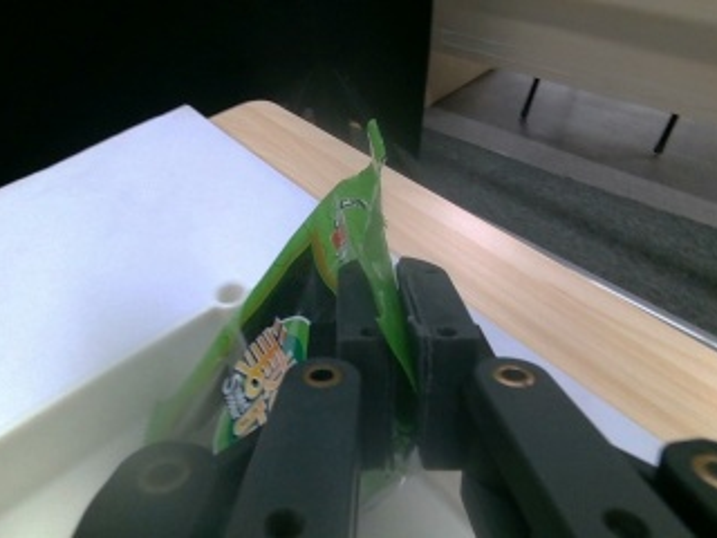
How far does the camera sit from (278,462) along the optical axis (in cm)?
5.4

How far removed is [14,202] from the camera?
0.353m

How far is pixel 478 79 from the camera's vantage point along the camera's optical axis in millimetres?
1905

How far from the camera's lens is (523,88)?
1.815 meters

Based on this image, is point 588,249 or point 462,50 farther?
point 462,50

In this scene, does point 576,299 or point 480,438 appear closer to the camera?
point 480,438

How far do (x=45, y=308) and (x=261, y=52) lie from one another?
3.800ft

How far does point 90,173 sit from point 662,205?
1.379m

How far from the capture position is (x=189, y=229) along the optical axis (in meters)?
0.308

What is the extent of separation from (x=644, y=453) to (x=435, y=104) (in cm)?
177.8

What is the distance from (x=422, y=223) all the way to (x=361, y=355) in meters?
0.251

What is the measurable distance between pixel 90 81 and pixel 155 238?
932mm

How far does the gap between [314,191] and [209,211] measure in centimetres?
7.5

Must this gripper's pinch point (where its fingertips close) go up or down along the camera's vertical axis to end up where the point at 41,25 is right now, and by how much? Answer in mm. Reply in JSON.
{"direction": "up", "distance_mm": 482}

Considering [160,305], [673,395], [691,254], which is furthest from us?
[691,254]

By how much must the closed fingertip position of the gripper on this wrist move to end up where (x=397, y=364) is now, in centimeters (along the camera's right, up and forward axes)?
(0.1, -0.9, -3.3)

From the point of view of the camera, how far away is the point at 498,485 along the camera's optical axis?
0.216 ft

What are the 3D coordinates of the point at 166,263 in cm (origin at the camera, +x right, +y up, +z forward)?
(-11.4, 0.3, 28.7)

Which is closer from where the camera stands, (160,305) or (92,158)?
(160,305)

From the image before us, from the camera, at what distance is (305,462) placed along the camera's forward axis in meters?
0.054

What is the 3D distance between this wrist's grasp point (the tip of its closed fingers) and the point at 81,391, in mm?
141

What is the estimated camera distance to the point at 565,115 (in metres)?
1.654

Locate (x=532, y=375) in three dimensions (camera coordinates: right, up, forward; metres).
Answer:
(0.025, -0.015, 0.071)

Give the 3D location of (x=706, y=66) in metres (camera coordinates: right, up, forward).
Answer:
(0.746, 0.435, 1.057)

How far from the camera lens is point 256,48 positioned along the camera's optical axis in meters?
1.249

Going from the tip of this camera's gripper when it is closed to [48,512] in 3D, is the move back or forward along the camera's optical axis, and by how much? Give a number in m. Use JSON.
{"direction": "forward", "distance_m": 0.073}

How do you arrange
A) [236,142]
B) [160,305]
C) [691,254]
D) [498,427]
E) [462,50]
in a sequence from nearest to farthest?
[498,427], [160,305], [236,142], [691,254], [462,50]
